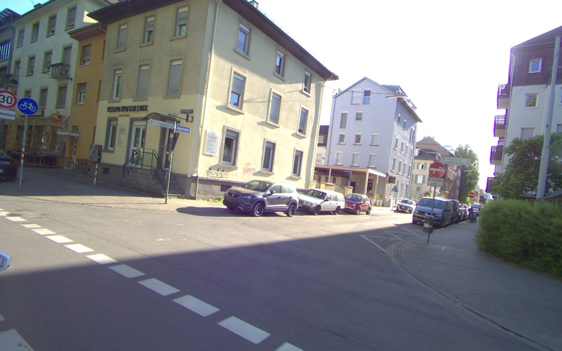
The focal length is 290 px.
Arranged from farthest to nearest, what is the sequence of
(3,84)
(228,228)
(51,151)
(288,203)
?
(3,84) → (51,151) → (288,203) → (228,228)

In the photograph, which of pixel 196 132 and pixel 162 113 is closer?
pixel 196 132

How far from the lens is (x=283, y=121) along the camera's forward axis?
62.6 feet

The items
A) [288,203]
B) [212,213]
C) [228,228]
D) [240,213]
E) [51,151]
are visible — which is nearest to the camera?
[228,228]

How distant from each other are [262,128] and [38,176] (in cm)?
1235

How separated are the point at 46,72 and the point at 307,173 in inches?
945

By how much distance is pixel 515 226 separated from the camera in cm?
810

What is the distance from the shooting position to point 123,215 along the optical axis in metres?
8.70

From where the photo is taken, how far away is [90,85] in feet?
68.1

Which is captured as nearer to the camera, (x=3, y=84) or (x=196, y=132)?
(x=196, y=132)

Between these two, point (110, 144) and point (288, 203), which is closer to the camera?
point (288, 203)

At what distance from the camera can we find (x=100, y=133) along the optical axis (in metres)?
18.2

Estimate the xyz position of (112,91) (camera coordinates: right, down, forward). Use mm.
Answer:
(-10430, -5393, 17729)

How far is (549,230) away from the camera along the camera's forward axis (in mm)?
7315

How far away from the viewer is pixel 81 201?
10071mm

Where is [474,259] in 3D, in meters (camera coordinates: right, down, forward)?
(5.76, 2.20, 8.66)

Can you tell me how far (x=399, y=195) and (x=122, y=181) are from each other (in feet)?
125

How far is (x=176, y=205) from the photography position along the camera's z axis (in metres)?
11.9

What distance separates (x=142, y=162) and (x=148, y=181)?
2.86 meters

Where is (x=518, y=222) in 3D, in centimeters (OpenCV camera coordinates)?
(657, 105, 802)

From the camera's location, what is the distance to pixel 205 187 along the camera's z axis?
14.6m

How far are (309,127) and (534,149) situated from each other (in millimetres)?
14275

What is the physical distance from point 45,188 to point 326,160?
114 ft
